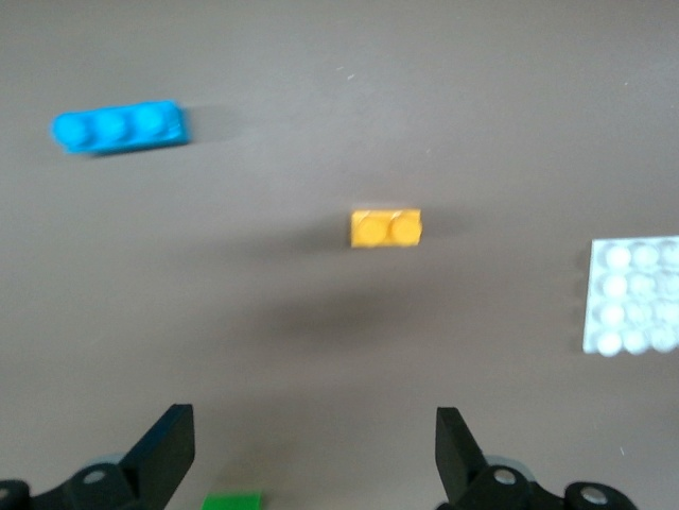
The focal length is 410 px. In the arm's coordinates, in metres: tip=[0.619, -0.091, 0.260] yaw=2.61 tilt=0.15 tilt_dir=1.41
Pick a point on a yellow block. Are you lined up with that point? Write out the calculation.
Yellow block: at (387, 227)
Where the gripper would land: (317, 262)
Error right in the image ≈ 0.064 m
Error up in the image ≈ 0.040 m
Image right, in the arm's axes = (cos(yaw), sin(yaw)) = (cos(2.61), sin(2.61)) = (-0.862, 0.507)
Image up, in the arm's axes = (-sin(yaw), cos(yaw)) = (-0.507, -0.862)
Move = error right × image right + error up × image up = 0.064 × (-0.862, 0.507) + 0.040 × (-0.507, -0.862) = (-0.075, -0.002) m
New position = tip + move = (0.619, -0.091) + (-0.075, -0.002) = (0.544, -0.093) m
Distance to move = √((-0.075)² + (-0.002)²) = 0.075 m
Lined up (within 0.02 m)? 0.075 ≥ 0.02, so no
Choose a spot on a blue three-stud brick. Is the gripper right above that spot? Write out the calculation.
Blue three-stud brick: at (154, 124)
Where the gripper would land: (317, 262)
Error right in the image ≈ -0.128 m
Error up in the image ≈ 0.133 m
Image right, in the arm's axes = (cos(yaw), sin(yaw)) = (cos(2.61), sin(2.61)) = (-0.862, 0.507)
Image up, in the arm's axes = (-sin(yaw), cos(yaw)) = (-0.507, -0.862)
Move = error right × image right + error up × image up = -0.128 × (-0.862, 0.507) + 0.133 × (-0.507, -0.862) = (0.043, -0.180) m
New position = tip + move = (0.619, -0.091) + (0.043, -0.180) = (0.662, -0.271) m
Distance to move = √(0.043² + (-0.180)²) = 0.185 m
Lined up (within 0.02 m)? 0.185 ≥ 0.02, so no
